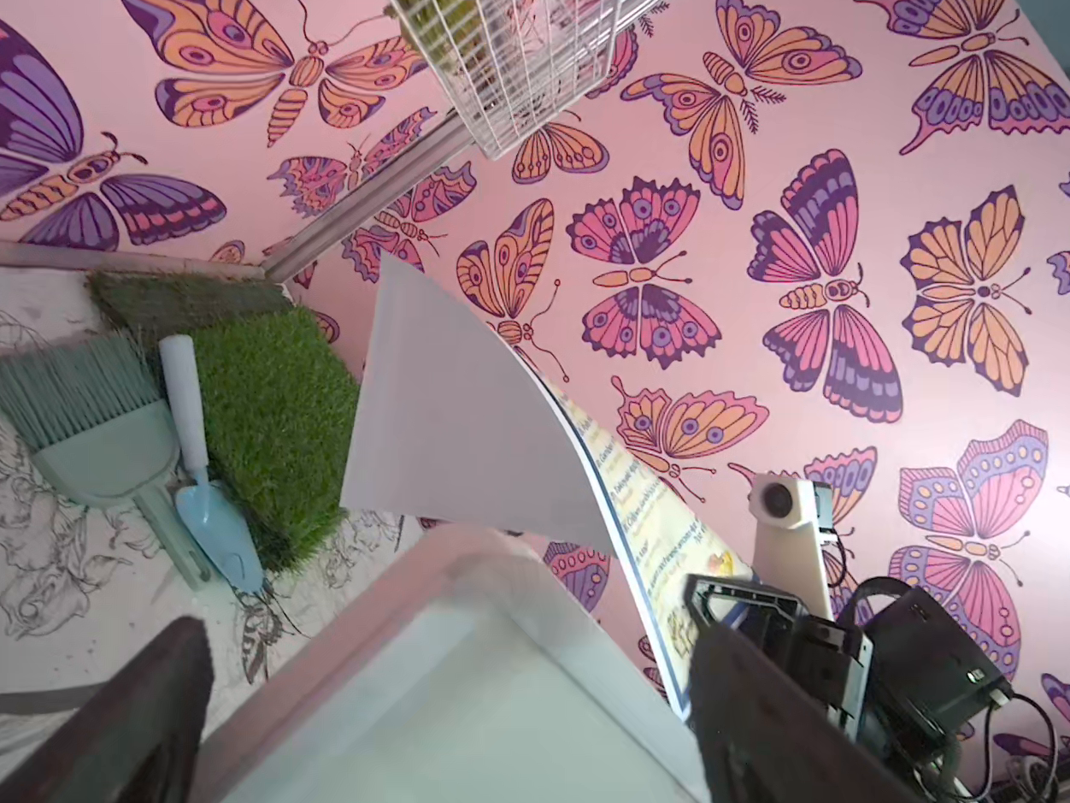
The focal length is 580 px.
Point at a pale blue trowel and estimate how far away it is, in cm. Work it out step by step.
Position in the image: (213, 517)
Opposite edges: (159, 345), (234, 588)
Size in pixels = √((234 − 159)² + (588 − 345)²) = 254 px
Actual size ≈ 18.8 cm
Distance from the camera = focal length × actual size ÷ size in pixels = 580 × 18.8 ÷ 254 = 42.9 cm
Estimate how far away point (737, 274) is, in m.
0.74
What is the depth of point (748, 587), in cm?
34.8
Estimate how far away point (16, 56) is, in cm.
32.6
